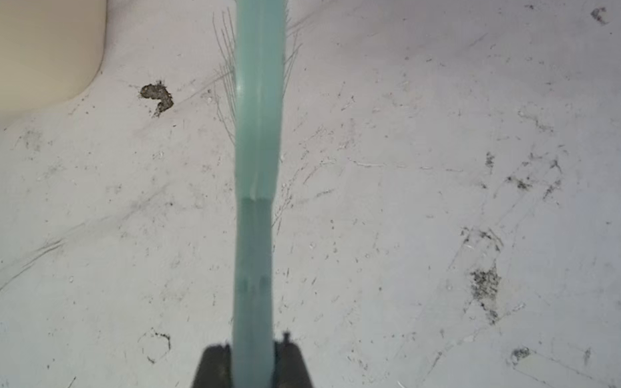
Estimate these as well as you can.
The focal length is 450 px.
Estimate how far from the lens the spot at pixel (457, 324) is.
29.1cm

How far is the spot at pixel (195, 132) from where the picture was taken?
32.9cm

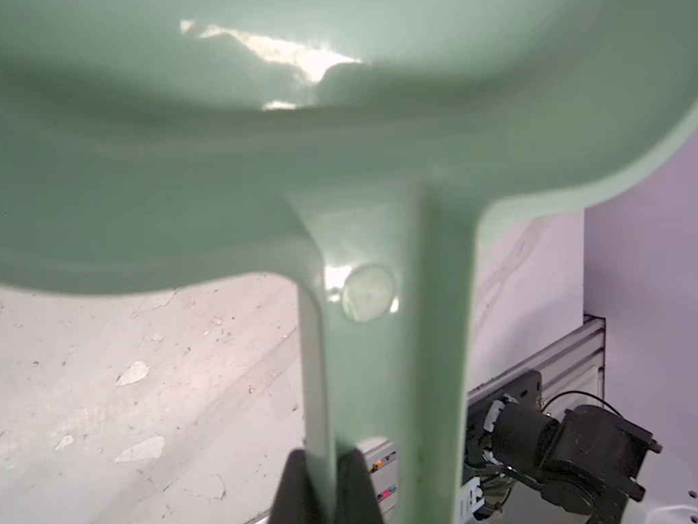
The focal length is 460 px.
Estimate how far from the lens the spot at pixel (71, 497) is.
26.3cm

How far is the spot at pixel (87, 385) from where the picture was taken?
26.0cm

